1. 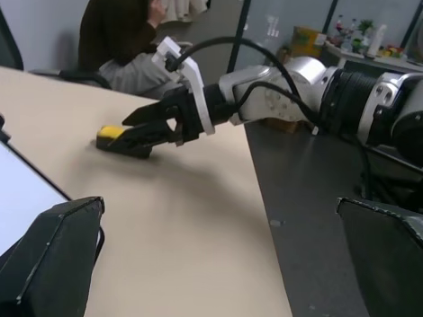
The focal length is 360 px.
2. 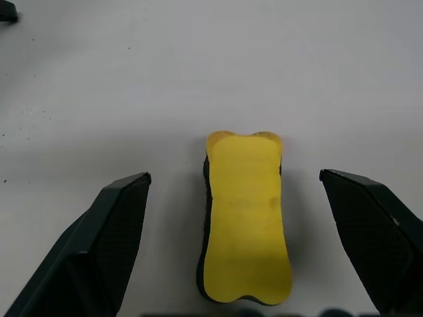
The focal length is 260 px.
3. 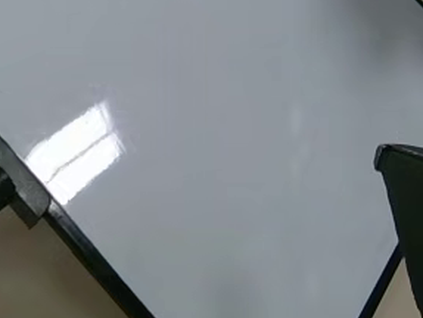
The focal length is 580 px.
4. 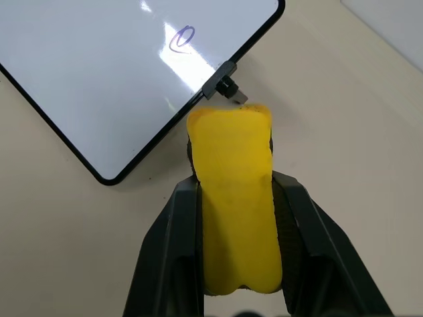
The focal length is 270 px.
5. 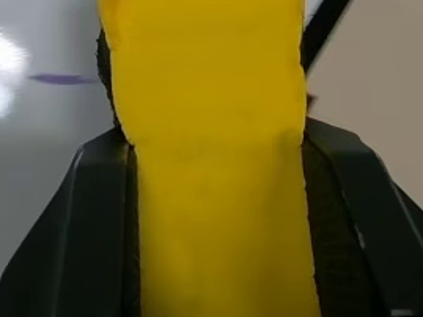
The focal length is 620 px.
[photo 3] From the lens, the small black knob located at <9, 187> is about sixteen centimetres away.
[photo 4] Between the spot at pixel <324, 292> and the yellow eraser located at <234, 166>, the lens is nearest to the spot at pixel <324, 292>.
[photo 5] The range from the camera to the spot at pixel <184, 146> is nine centimetres.
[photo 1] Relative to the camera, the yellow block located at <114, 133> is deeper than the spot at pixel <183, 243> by eleven centimetres.
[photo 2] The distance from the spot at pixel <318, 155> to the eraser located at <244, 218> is six centimetres.
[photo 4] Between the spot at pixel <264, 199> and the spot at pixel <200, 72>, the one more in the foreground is the spot at pixel <264, 199>.
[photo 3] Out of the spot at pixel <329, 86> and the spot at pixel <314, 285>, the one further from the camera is the spot at pixel <329, 86>.
